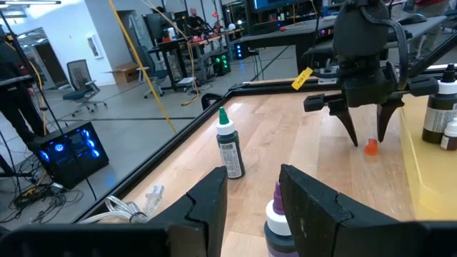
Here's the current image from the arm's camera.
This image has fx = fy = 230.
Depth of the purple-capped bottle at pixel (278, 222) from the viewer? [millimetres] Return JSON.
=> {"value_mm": 208}
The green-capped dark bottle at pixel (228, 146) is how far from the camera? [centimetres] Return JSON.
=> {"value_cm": 36.0}
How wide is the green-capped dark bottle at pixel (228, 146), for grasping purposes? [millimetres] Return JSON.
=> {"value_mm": 32}
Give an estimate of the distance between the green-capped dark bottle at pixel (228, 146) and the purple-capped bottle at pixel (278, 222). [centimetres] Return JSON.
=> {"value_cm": 16.9}
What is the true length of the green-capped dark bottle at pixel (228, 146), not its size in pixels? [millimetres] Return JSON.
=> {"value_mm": 124}
